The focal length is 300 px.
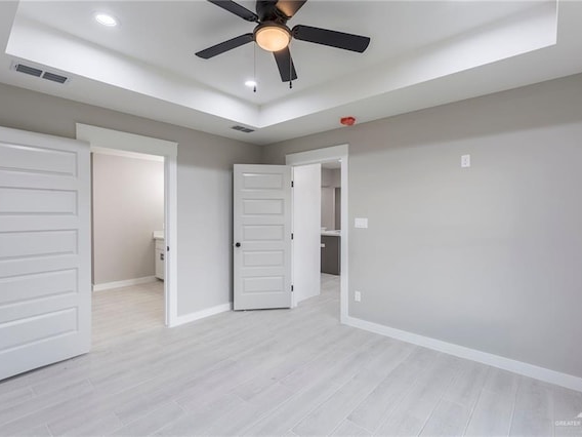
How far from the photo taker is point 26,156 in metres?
2.51

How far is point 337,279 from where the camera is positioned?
6.16 metres

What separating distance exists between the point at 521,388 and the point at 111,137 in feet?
14.3

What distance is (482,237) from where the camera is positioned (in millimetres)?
2850

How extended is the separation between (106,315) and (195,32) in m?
3.71

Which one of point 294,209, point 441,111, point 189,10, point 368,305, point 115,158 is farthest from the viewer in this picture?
point 115,158

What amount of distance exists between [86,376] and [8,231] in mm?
1372

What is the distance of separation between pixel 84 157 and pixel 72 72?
0.82 meters

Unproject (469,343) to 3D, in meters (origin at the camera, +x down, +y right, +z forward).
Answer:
(1.19, 1.71, 2.92)

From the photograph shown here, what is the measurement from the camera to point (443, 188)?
3074mm

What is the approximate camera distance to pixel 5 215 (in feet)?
7.96

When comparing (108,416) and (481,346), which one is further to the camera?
(481,346)

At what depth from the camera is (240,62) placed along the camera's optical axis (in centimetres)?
272

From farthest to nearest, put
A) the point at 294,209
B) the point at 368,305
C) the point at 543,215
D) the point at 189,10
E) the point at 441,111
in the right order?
the point at 294,209
the point at 368,305
the point at 441,111
the point at 543,215
the point at 189,10

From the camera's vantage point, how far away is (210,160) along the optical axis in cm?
411

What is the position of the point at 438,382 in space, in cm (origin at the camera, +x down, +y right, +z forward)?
(135, 121, 252)

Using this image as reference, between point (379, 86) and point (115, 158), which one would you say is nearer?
point (379, 86)

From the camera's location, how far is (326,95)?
3151 millimetres

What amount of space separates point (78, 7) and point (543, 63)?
3.28 m

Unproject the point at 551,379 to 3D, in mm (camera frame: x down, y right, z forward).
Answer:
(1313, 2133, 2511)

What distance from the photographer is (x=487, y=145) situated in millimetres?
2811

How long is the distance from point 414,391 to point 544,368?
1.15 m
